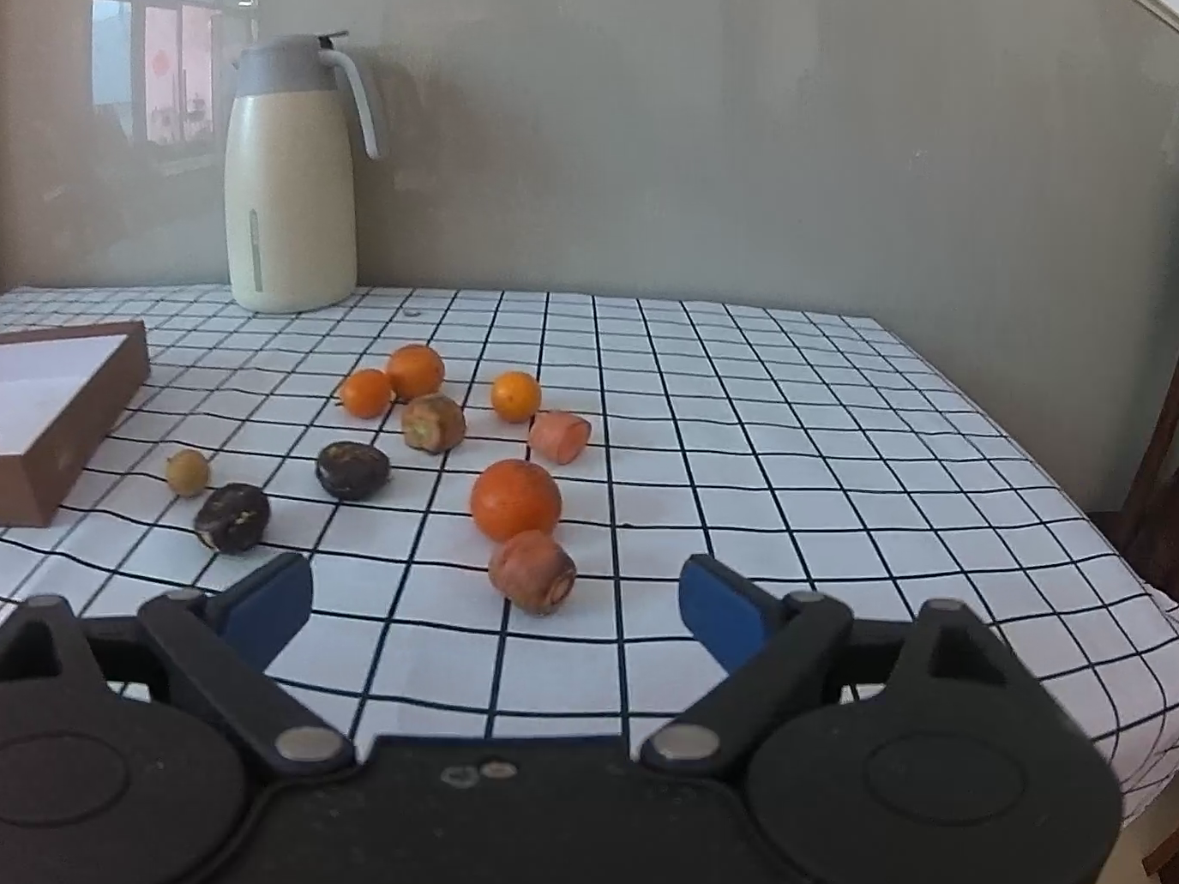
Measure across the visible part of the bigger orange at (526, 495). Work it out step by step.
True size ≈ 4.3 cm
Endpoints: (470, 506), (559, 490)
Apparent size = sqrt((559 - 470)^2 + (506 - 490)^2) = 90 px
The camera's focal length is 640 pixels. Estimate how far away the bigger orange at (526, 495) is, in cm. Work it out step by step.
Distance = focal length * true size / apparent size = 640 * 4.3 / 90 = 30.6 cm
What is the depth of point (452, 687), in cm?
22.5
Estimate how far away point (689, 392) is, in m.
0.465
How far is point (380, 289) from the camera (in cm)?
67.5
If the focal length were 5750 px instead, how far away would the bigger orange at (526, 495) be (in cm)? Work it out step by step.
Distance = focal length * true size / apparent size = 5750 * 4.3 / 90 = 274.7 cm
